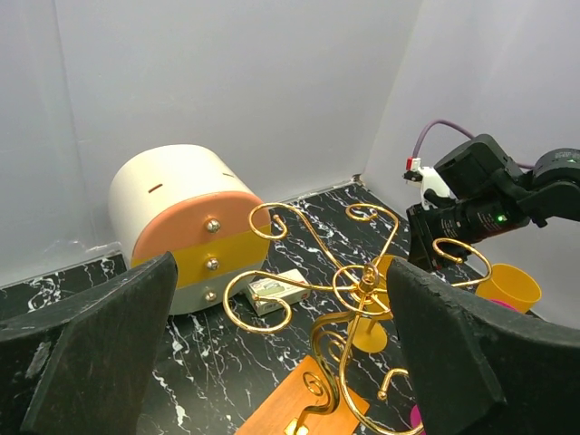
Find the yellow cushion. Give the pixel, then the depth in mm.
This image doesn't seem to have a yellow cushion in it.
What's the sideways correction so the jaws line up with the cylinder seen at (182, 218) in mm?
136mm left
